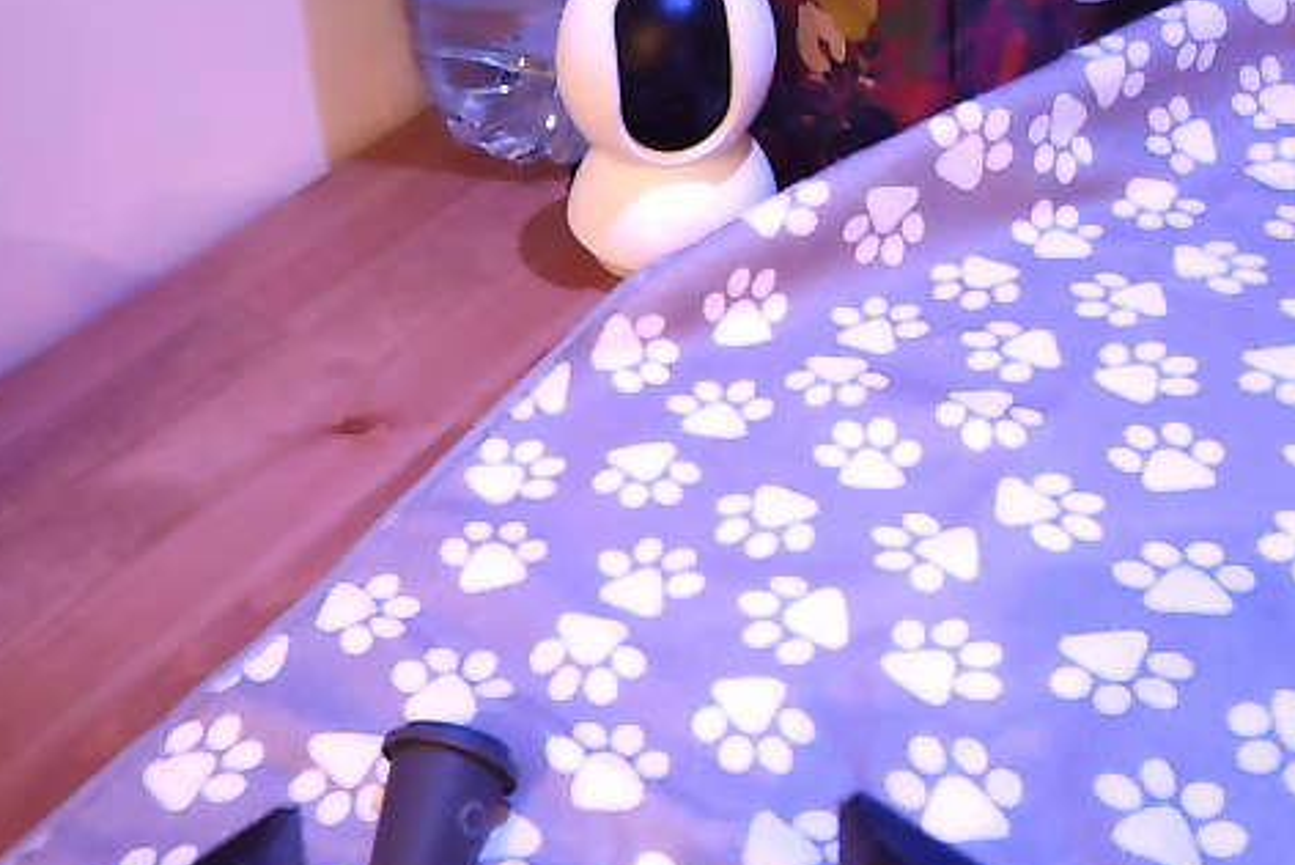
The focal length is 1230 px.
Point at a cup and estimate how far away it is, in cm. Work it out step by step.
Location: (448, 781)
Edges: (382, 809), (494, 822)
Size in pixels = sqrt((494 - 382)^2 + (822 - 809)^2) = 113 px
True size ≈ 2.8 cm
Depth = focal length * true size / size in pixels = 1230 * 2.8 / 113 = 30.5 cm
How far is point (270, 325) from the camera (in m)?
0.51
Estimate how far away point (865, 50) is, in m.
0.46
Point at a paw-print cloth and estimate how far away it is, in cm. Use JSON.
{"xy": [980, 520], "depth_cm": 37.4}
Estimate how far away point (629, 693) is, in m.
0.35
